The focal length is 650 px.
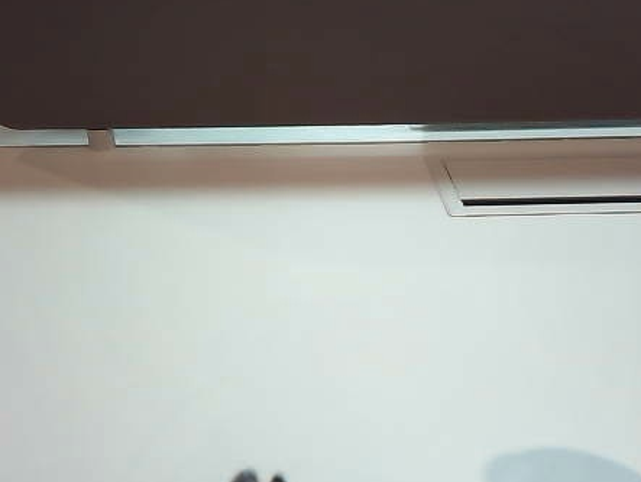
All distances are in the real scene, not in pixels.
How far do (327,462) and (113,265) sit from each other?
0.22m

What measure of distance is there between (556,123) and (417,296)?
31.8 cm

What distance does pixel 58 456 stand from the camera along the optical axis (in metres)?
0.30

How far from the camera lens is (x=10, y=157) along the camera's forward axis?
616mm

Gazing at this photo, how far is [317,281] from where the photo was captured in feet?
1.39

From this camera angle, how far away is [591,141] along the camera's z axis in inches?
24.88

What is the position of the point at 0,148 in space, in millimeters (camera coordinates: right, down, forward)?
(-307, -89, 635)

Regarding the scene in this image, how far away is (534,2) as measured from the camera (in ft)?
1.80

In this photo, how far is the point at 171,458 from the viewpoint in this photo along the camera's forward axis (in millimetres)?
299

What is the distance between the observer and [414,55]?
0.57 m

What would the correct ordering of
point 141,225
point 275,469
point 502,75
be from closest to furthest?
point 275,469
point 141,225
point 502,75

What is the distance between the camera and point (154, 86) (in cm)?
58.7

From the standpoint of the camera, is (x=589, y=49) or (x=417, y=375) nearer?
(x=417, y=375)

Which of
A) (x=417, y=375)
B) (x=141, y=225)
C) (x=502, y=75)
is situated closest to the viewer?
(x=417, y=375)

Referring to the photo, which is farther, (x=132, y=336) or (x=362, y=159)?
(x=362, y=159)

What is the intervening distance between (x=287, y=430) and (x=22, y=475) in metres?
0.12

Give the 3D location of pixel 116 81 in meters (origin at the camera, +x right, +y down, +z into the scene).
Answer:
(-0.181, -0.141, 0.585)

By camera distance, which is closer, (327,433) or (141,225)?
(327,433)

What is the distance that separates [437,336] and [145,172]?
326 mm

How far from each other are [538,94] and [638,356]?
0.31 m

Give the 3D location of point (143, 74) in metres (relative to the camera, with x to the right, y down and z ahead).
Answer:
(-0.155, -0.147, 0.581)

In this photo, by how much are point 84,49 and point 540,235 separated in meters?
0.41

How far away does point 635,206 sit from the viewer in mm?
513
